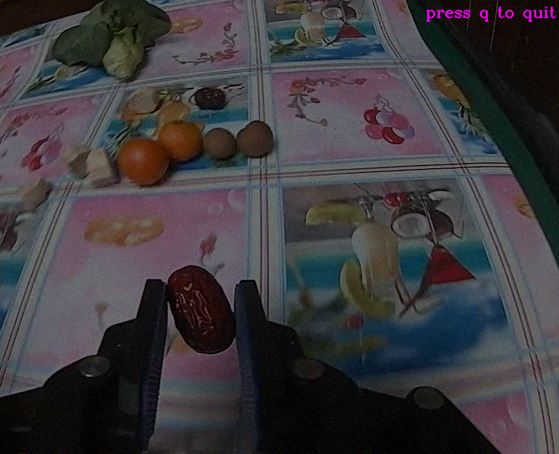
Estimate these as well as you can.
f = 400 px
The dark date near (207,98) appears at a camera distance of 30.0 cm.
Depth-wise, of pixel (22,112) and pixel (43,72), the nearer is pixel (22,112).
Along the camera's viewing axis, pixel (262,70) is 34.6 cm out.
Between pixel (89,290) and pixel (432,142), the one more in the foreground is pixel (89,290).
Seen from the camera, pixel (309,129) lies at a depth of 28.5 cm.
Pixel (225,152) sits 26.1 cm from the camera.
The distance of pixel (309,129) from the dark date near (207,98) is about 8.6 cm.
